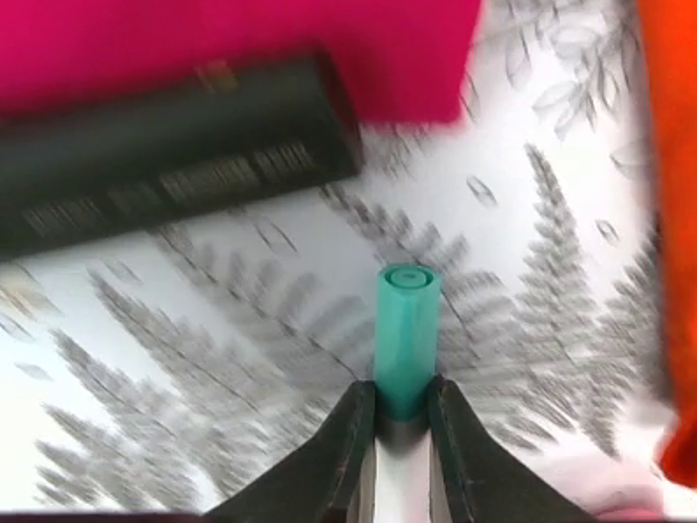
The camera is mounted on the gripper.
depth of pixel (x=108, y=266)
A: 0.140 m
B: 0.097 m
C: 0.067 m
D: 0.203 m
A
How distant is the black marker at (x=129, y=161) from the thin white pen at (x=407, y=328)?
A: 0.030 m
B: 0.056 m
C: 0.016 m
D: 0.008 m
B
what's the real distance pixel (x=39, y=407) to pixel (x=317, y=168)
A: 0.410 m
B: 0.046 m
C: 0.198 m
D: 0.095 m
D
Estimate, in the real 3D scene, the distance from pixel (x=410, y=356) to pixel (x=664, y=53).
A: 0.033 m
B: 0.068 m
B
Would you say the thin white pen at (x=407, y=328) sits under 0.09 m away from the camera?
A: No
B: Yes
A
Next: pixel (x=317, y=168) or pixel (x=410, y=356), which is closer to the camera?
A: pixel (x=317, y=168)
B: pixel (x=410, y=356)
A
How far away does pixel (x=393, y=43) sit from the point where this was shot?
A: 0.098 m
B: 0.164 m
A
